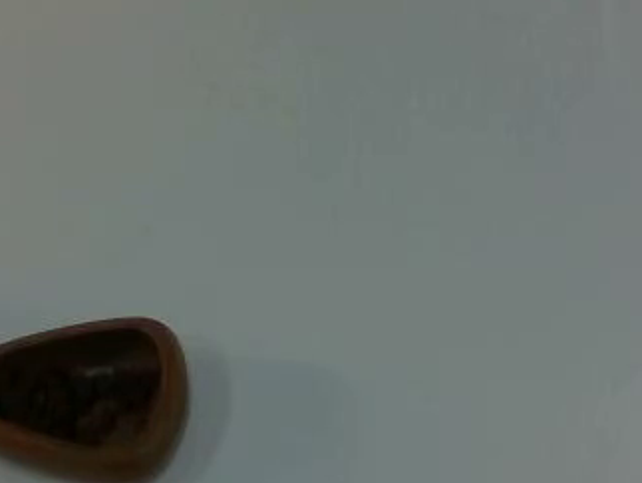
**How far into the scene is the spot at pixel (20, 76), counting from the camera in centimetres? Round it. Leave out the unit.**
66

**The spot at pixel (309, 261) is how far from the camera in centimetres? Round it. Leave out the unit.**
55

**Length of the straight line joining the small brown cup at (72, 402) and the spot at pixel (505, 305) in centimetres? Round it. Leave out the unit.**
19

**How far does the white table at (539, 253) lie from the point of view of this shot in centimetres? Round it. Leave out the unit.**
55

**Which is the more faraway one, the small brown cup at (72, 402) or the spot at pixel (78, 181)?**
spot at pixel (78, 181)

**Measure how far the white table at (539, 253) and the spot at pixel (20, 76) are from each other. Answer in centimetres. Round it. Leave out the unit.**
30

**What's the depth of the spot at pixel (98, 189) in this frame in centimetres? Round it. Leave out the unit.**
59

